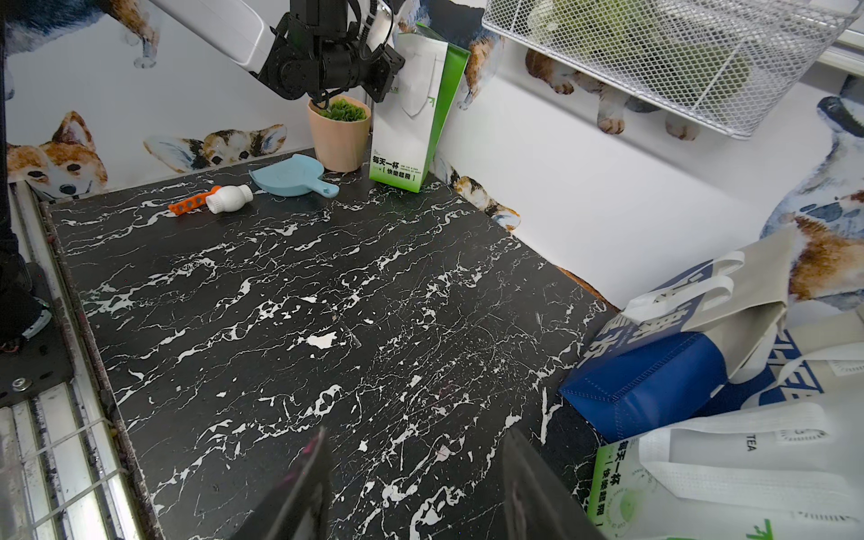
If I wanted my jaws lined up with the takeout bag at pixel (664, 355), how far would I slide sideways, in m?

Right by 0.274m

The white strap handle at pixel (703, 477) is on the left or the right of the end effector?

Right

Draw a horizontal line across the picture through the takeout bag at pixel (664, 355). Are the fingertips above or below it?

Below

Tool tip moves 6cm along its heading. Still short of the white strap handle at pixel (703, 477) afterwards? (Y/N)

Y

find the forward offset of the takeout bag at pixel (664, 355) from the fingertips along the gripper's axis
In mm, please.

205mm

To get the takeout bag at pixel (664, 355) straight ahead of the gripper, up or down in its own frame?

Down

